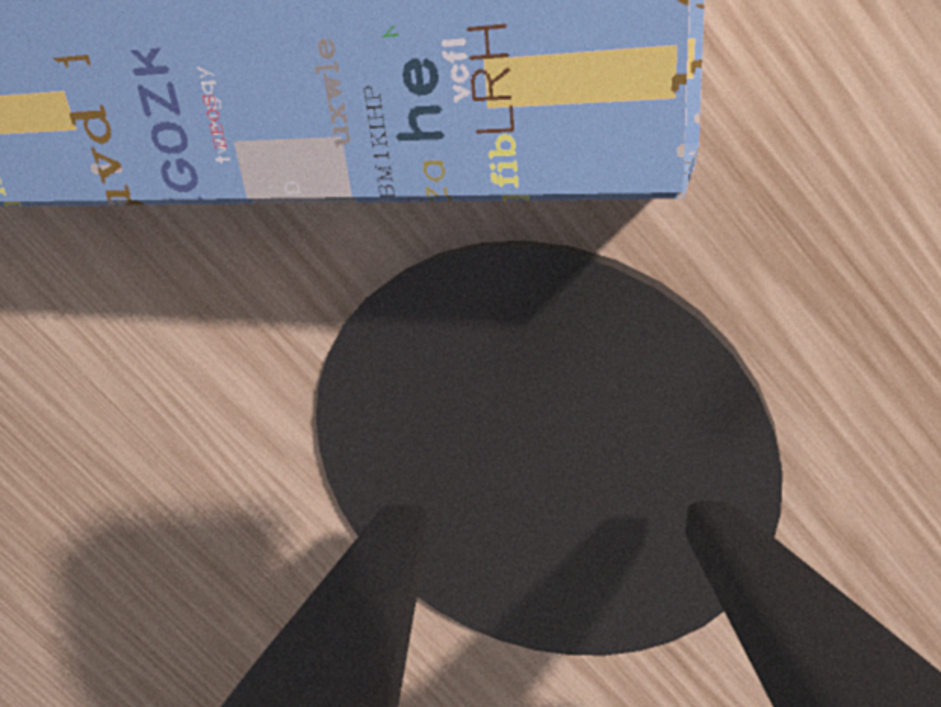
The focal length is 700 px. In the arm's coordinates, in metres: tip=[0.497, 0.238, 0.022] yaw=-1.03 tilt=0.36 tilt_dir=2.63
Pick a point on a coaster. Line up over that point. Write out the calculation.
Coaster: at (546, 441)
Where the gripper would land: (585, 448)
Error right in the image ~ -0.007 m
Error up in the image ~ 0.001 m
Image right, in the arm's axes = (cos(yaw), sin(yaw)) = (cos(-1.03), sin(-1.03)) = (0.515, -0.857)
Image up, in the arm's axes = (-sin(yaw), cos(yaw)) = (0.857, 0.515)
Move = error right * image right + error up * image up = -0.007 * (0.515, -0.857) + 0.001 * (0.857, 0.515) = (-0.003, 0.007) m
New position = tip + move = (0.497, 0.238) + (-0.003, 0.007) = (0.494, 0.245) m
Distance to move = sqrt((-0.003)**2 + 0.007**2) = 0.008 m
Lined up before moving (within 0.02 m)? 0.008 < 0.02, so yes
